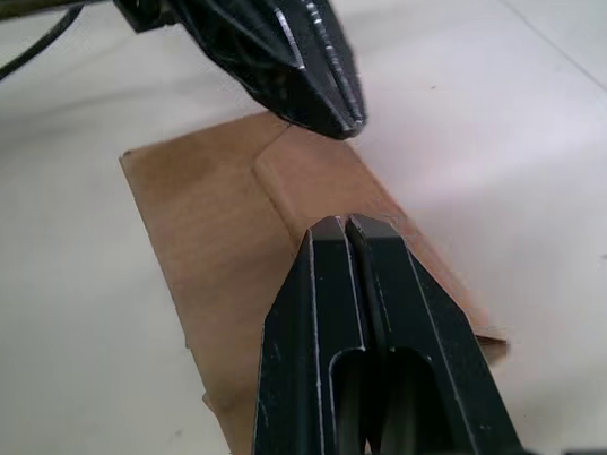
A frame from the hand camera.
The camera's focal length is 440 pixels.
[request] What distance is the spot at x=347, y=157 from the camera at? Roughly is fine.
[reply] 12 cm.
[request] Tell me the distance between the camera and the spot at x=239, y=58. Roughly is fine.
[reply] 11 cm.
[request] Say the depth of the spot at x=270, y=65. Roughly is fine.
[reply] 10 cm.
[request] distance from camera to the spot at x=272, y=180? Roughly is fine.
[reply] 12 cm.
[request] How much distance separates the camera from the spot at x=284, y=291? Roughly is fine.
[reply] 7 cm.
